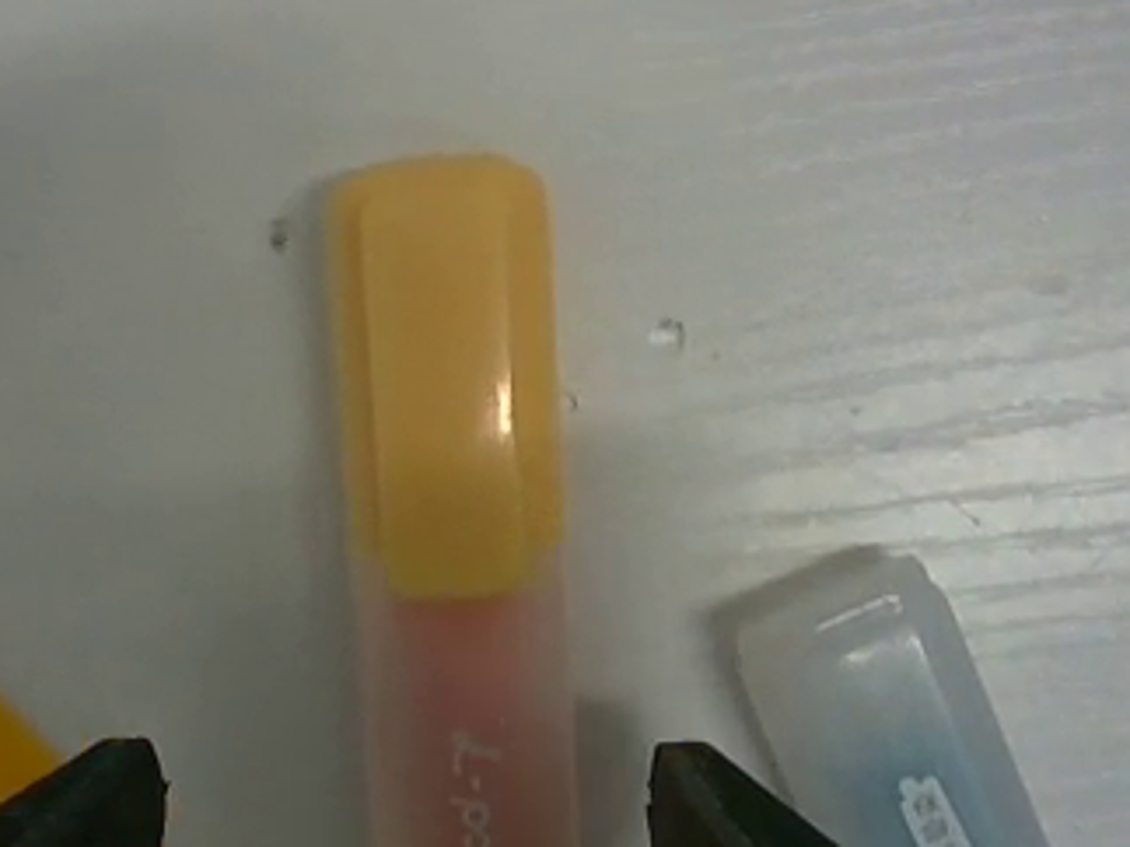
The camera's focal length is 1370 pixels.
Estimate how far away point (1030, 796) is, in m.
0.16
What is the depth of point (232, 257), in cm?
15.2
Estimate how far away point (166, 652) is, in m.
0.16
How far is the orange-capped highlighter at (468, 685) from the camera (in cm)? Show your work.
Real size: about 2.3 cm
Opposite edges: (359, 690), (569, 681)
Size in pixels = sqrt((569 - 359)^2 + (690 - 681)^2) = 210 px
Depth = focal length * real size / size in pixels = 1370 * 2.3 / 210 = 15.0 cm
